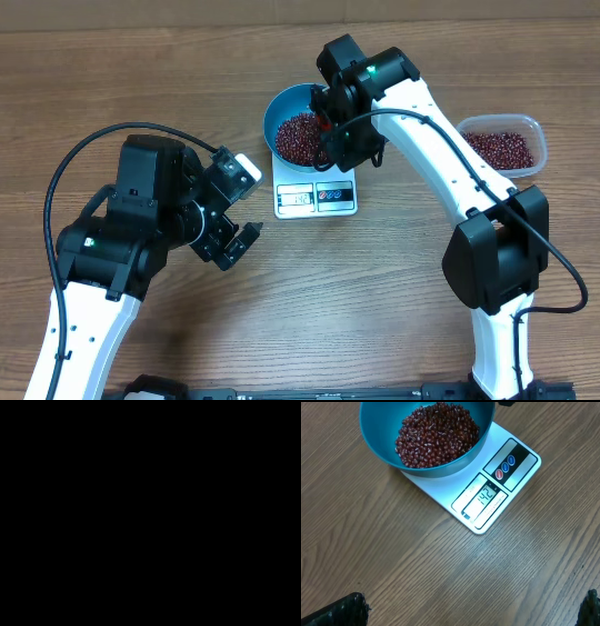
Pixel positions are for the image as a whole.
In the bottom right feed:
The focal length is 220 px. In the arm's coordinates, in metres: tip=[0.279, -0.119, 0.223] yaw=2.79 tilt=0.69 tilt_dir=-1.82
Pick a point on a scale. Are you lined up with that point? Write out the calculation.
Scale: at (492, 485)
Where the gripper would land if lowered vertically: (489, 587)
Error right in the picture ≈ 0.006 m
Error up in the picture ≈ 0.145 m
Picture right, in the arm's axes = (cos(yaw), sin(yaw)) = (cos(2.79), sin(2.79)) = (-0.939, 0.344)
Picture up, in the arm's axes = (-sin(yaw), cos(yaw)) = (-0.344, -0.939)
Move = error right × picture right + error up × picture up = 0.006 × (-0.939, 0.344) + 0.145 × (-0.344, -0.939) = (-0.056, -0.134) m
New position = tip + move = (0.279, -0.119) + (-0.056, -0.134) = (0.223, -0.253) m
Length of the move = √((-0.056)² + (-0.134)²) = 0.145 m
Lined up (within 0.02 m)? 0.145 ≥ 0.02, so no
